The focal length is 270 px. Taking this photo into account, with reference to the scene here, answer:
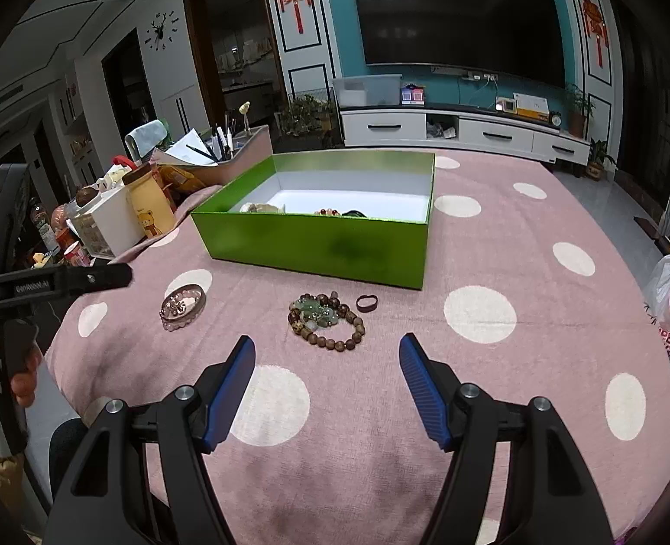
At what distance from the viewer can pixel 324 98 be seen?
1851 millimetres

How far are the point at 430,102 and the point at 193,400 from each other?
225.0 centimetres

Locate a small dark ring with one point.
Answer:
(367, 301)

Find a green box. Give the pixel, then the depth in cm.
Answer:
(315, 249), 25.9 cm

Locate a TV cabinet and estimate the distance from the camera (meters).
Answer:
(462, 129), 1.513 meters

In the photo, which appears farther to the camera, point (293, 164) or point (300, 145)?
point (300, 145)

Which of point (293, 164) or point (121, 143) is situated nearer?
point (293, 164)

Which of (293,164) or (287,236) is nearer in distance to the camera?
(287,236)

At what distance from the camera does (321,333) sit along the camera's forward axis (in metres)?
0.227

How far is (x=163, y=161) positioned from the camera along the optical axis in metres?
0.435

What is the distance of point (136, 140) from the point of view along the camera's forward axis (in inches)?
18.53

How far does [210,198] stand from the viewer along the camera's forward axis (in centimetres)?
31.8

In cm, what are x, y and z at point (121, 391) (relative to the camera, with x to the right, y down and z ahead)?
(-21.8, 12.3, 18.8)

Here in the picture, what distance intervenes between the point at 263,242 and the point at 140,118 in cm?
430.0

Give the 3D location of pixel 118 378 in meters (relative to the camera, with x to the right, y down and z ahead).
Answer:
(-0.232, 0.115, 0.199)

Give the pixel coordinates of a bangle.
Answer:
[182,305]

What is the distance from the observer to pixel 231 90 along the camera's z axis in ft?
8.193

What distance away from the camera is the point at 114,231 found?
1.235 feet

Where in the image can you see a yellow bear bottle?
[150, 203]

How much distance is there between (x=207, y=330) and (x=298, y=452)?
15.3 cm

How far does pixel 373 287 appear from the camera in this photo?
10.22 inches

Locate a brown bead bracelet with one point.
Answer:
(340, 345)

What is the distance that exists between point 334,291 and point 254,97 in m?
3.783
